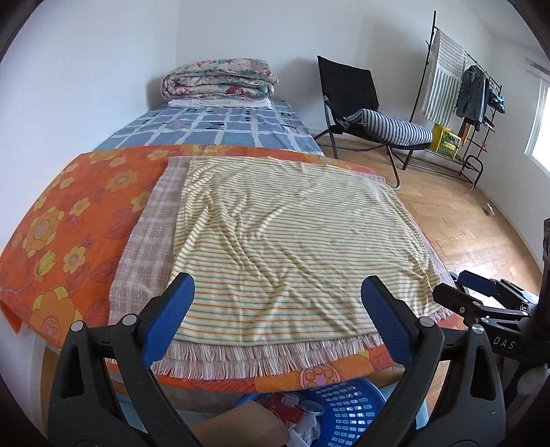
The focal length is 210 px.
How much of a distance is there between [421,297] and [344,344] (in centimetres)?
19.1

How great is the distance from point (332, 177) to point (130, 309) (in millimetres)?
547

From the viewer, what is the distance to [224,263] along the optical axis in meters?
0.31

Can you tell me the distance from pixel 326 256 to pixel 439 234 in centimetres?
109.8

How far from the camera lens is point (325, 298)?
11.23 inches

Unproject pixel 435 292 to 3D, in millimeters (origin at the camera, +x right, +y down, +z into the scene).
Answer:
(144, 68, 142)

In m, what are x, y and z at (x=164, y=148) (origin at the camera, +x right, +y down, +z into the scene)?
(-0.364, -0.224, 0.595)

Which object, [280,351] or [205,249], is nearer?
[280,351]

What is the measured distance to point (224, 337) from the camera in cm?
22.5

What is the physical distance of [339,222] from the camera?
1.382 feet

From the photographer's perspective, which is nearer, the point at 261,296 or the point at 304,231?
the point at 261,296

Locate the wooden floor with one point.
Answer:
(481,220)

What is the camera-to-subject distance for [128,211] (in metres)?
0.36

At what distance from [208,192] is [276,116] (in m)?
0.89

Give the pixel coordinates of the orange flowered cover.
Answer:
(69, 220)

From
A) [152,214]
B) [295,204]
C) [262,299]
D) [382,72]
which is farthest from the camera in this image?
[382,72]

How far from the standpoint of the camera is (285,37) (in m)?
1.30

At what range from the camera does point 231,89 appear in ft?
3.72

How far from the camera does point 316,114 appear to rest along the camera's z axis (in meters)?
1.75
